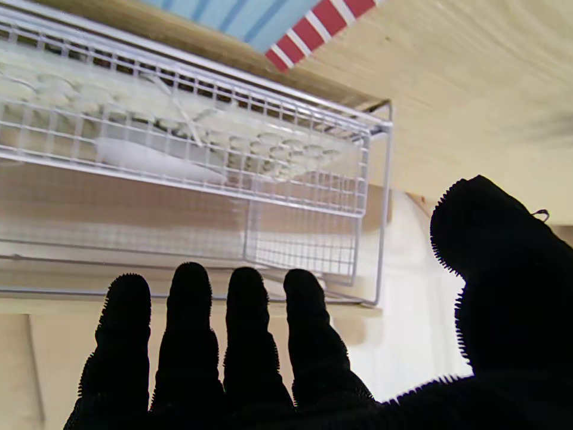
closer: the surface at (190, 18) or the surface at (486, 169): surface at (190, 18)
3D distance between the surface at (561, 60) and the surface at (46, 84) (mm): 326
shallower of the surface at (561, 60) and the surface at (78, 42): surface at (78, 42)
camera-to-surface at (162, 113) distance (mm): 226
depth of the surface at (403, 34) (mm): 204
measured depth of the surface at (46, 84) (mm): 195
line length the surface at (162, 113) to the surface at (78, 42) (mm): 62
